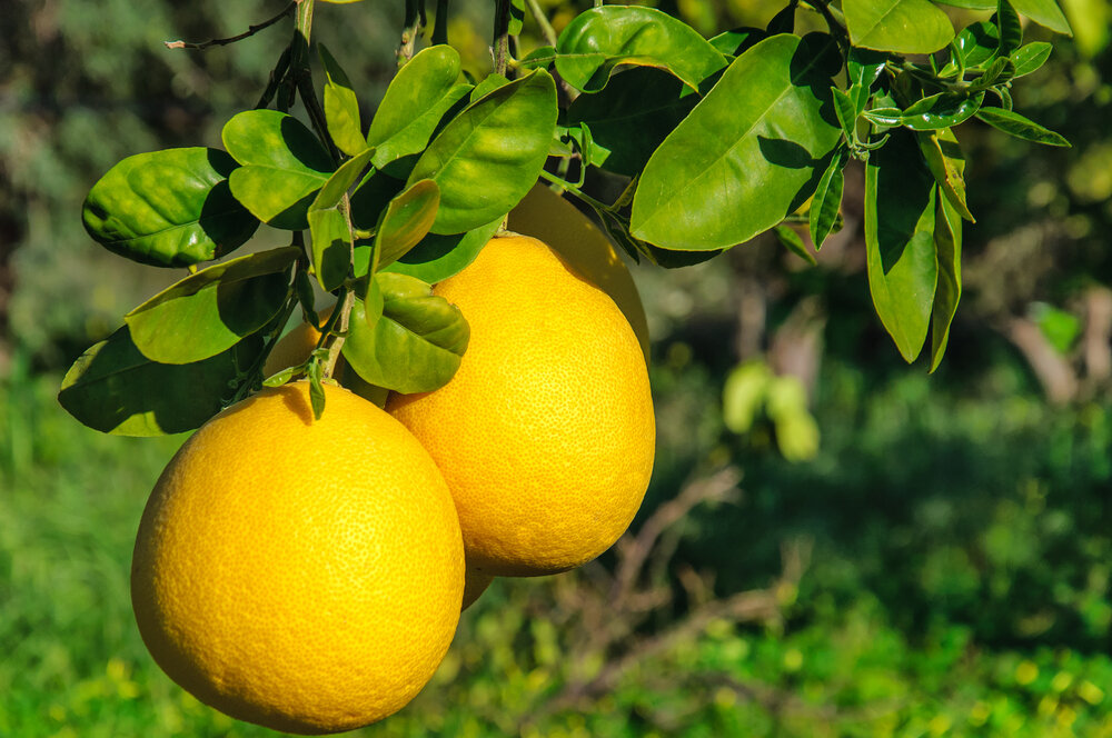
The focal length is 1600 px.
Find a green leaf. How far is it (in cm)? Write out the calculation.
Pixel: (901, 240)
Edges: (896, 131), (907, 360)
Size in the image = sqrt((907 - 896)^2 + (360 - 131)^2) = 229 px
True size ≈ 8.3 cm
Depth = focal length * true size / size in the image = 1600 * 8.3 / 229 = 58.0 cm
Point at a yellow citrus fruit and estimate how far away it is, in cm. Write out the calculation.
Pixel: (537, 414)
Edges: (527, 237), (547, 570)
Size in the image = sqrt((547 - 527)^2 + (570 - 237)^2) = 334 px
True size ≈ 12.4 cm
Depth = focal length * true size / size in the image = 1600 * 12.4 / 334 = 59.4 cm
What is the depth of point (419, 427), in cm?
59.5
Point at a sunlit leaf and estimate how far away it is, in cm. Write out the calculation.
Pixel: (168, 207)
Edges: (81, 211), (250, 213)
Size in the image = sqrt((250 - 81)^2 + (213 - 211)^2) = 169 px
True size ≈ 6.1 cm
Depth = focal length * true size / size in the image = 1600 * 6.1 / 169 = 57.8 cm
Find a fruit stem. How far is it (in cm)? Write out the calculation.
Pixel: (339, 332)
Edges: (327, 377), (350, 290)
Size in the image = sqrt((350 - 327)^2 + (377 - 290)^2) = 90 px
True size ≈ 3.2 cm
Depth = focal length * true size / size in the image = 1600 * 3.2 / 90 = 56.9 cm
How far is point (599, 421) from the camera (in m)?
0.593
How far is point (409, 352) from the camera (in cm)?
56.2
